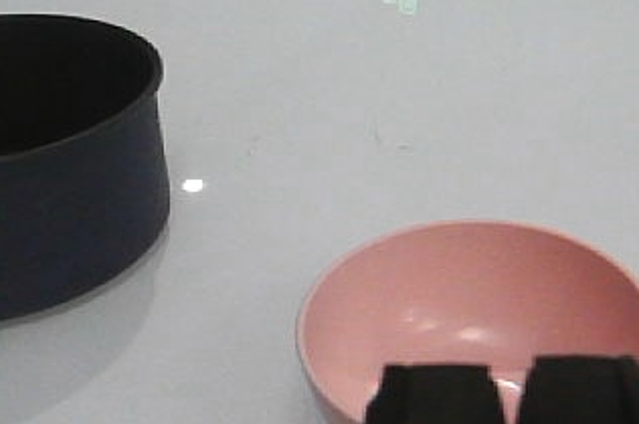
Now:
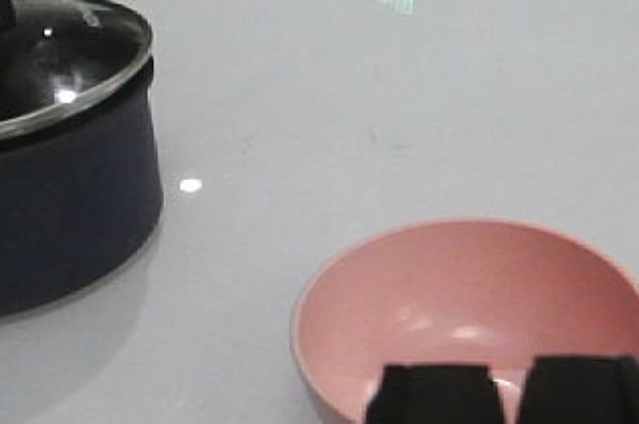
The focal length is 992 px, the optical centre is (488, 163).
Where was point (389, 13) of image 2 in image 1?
[393, 14]
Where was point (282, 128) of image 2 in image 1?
[286, 129]
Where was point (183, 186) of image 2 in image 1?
[187, 187]
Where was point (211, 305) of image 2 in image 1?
[215, 307]
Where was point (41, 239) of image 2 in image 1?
[46, 240]
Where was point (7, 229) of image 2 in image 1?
[12, 230]
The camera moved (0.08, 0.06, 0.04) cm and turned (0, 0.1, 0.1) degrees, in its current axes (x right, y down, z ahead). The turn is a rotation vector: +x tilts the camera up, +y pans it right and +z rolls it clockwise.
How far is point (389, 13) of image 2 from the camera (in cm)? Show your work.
Same point in image 1: (393, 14)
Lens distortion: small
Without the rotation = (393, 14) rotated by (0, -0.1, -0.1) degrees = (391, 14)
Disparity in x = 391 - 389 = 2 px, too small to triangulate
Estimated depth: about 78.7 cm
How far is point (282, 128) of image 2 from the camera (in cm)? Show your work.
Same point in image 1: (286, 129)
Lens distortion: small
Without the rotation = (286, 129) rotated by (0, -0.1, -0.1) degrees = (284, 129)
Disparity in x = 284 - 282 = 2 px, too small to triangulate
Estimated depth: about 61.0 cm
